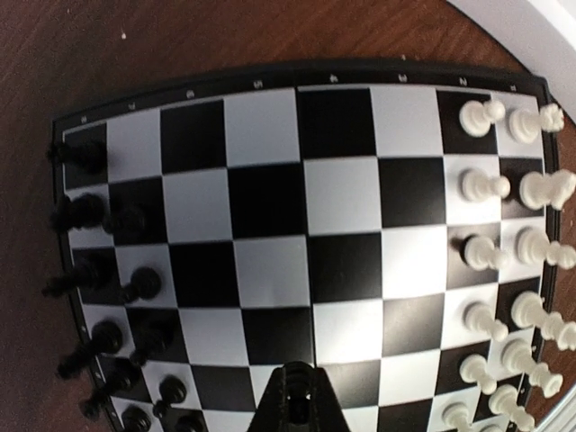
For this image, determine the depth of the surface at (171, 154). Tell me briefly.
About 5.0 inches from the camera.
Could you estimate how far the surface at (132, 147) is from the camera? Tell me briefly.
I'd estimate 5.0 inches.
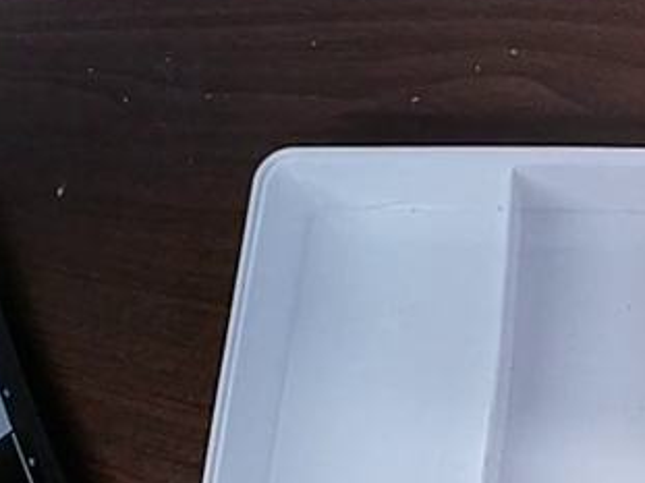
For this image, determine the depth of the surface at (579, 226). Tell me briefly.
About 8.9 inches from the camera.
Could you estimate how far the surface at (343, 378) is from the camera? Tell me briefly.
I'd estimate 9.4 inches.
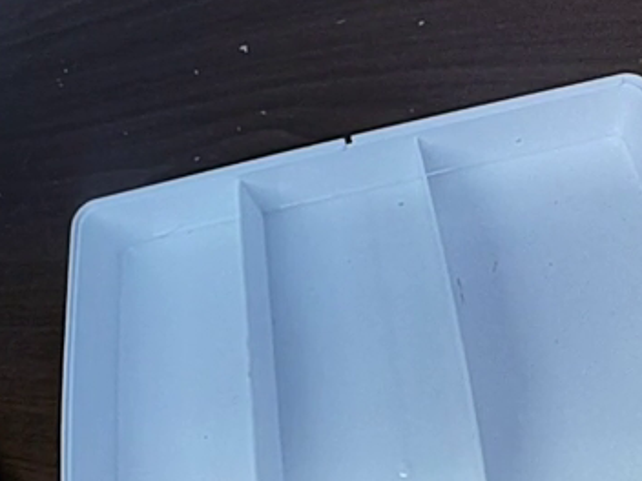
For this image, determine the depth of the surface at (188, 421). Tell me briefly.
About 10.3 inches from the camera.
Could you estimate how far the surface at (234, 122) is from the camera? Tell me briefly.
I'd estimate 13.1 inches.
